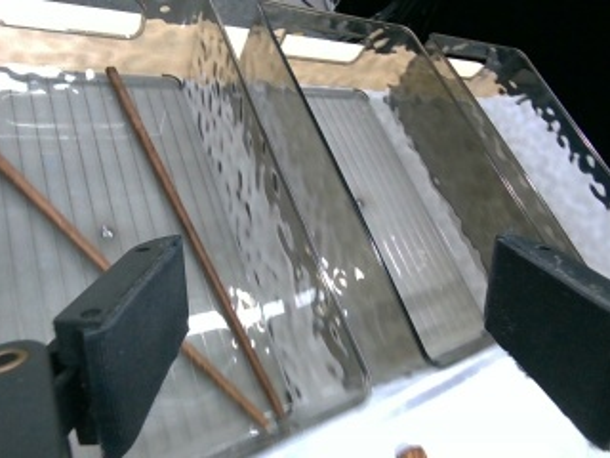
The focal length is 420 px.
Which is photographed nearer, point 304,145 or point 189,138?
point 304,145

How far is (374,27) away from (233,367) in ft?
0.96

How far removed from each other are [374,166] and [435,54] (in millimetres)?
117

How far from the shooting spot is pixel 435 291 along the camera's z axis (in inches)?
12.80

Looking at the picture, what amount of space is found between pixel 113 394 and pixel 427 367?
16.3cm

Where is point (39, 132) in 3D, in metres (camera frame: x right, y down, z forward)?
(-0.160, -0.058, 0.247)

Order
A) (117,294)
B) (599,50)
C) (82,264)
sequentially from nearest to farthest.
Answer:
(117,294) → (82,264) → (599,50)

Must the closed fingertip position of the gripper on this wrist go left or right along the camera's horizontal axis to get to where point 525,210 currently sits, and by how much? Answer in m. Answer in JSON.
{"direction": "right", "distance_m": 0.155}

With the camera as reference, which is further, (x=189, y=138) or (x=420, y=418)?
(x=189, y=138)

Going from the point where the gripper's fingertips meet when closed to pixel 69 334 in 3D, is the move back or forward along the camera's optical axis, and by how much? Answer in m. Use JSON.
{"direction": "back", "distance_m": 0.051}

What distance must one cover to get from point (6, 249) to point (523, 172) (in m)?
0.35

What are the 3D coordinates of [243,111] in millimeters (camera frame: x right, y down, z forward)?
(-36, -67, 238)

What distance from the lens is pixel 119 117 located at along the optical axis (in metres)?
0.28

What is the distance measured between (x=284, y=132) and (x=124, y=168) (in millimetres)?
104

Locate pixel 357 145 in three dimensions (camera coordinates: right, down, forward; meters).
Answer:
(0.048, -0.075, 0.375)

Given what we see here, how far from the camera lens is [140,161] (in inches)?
10.54

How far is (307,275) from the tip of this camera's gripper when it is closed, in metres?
0.09

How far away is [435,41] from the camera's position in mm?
380

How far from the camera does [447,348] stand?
11.83 inches

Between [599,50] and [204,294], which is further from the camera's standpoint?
[599,50]

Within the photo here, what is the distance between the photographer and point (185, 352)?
0.716 feet

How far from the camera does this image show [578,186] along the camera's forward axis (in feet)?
1.40

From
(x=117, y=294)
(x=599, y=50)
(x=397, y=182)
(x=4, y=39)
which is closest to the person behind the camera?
(x=117, y=294)

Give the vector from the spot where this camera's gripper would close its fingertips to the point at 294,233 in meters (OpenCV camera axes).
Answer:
(-0.015, -0.005, 0.095)

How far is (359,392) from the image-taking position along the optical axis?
0.579 ft

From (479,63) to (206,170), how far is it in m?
0.34

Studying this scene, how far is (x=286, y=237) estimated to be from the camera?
214 mm
